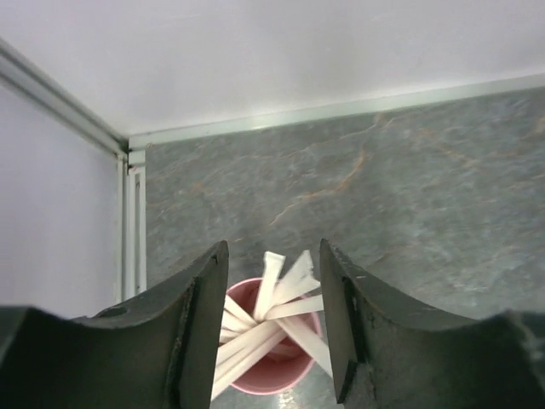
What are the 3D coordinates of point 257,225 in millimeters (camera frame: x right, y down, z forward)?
(-29, 29, 494)

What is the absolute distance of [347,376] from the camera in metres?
0.090

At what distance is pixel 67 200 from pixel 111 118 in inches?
5.80

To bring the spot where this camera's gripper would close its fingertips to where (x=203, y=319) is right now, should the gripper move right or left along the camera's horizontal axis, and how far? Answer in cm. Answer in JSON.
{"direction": "left", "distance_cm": 2.0}

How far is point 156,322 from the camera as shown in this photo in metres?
0.064

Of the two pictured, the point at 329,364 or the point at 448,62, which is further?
the point at 448,62

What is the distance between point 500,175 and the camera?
47.2 centimetres

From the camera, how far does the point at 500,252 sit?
447 mm

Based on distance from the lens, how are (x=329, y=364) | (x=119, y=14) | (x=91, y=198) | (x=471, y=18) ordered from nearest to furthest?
(x=329, y=364) < (x=119, y=14) < (x=471, y=18) < (x=91, y=198)

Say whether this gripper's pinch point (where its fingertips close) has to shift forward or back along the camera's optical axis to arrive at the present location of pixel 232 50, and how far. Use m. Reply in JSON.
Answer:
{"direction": "forward", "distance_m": 0.258}

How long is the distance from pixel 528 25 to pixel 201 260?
0.516 metres

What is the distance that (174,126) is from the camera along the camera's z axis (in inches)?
21.94

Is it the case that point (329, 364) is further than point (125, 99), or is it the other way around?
point (125, 99)

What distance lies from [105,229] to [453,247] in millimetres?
524

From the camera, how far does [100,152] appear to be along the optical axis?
543 mm

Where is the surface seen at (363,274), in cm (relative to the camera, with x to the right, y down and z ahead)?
(2.6, 2.1, 10.2)

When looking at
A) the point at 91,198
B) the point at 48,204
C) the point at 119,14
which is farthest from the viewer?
the point at 91,198

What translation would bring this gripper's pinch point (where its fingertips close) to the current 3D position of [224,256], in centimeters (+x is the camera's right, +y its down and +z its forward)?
(-2.0, 0.2, -1.2)

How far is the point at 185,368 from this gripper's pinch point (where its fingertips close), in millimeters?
76

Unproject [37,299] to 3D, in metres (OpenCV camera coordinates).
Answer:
(-0.278, 0.109, 0.383)

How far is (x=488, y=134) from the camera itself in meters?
0.489

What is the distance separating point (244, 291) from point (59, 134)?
1.134ft

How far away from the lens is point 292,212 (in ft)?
1.616

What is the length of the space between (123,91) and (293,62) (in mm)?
238

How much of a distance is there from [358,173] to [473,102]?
20.9 cm

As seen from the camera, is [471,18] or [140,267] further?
[140,267]

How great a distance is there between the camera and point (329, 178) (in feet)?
1.638
